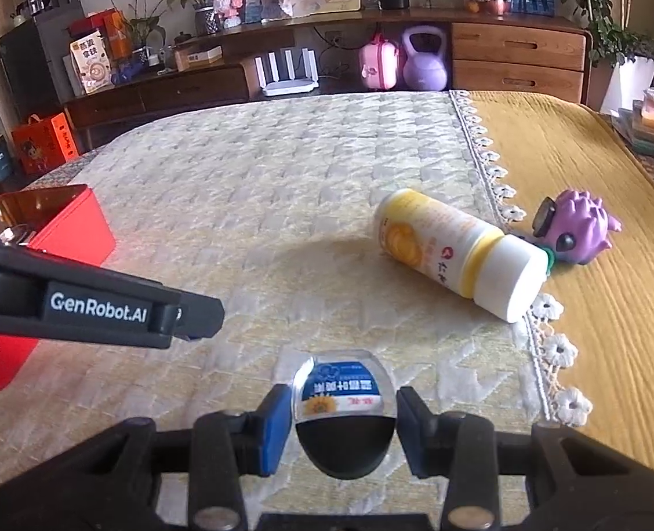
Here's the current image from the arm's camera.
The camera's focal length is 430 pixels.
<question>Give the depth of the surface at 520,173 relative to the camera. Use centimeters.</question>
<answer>About 36.8 cm.</answer>
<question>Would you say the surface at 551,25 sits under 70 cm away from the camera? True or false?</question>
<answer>False.</answer>
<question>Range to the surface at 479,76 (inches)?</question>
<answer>About 56.4 in.</answer>
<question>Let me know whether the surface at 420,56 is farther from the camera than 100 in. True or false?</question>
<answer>False.</answer>
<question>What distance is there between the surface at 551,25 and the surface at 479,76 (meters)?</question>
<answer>About 0.359 m.</answer>
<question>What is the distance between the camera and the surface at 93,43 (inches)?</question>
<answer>About 73.4 in.</answer>
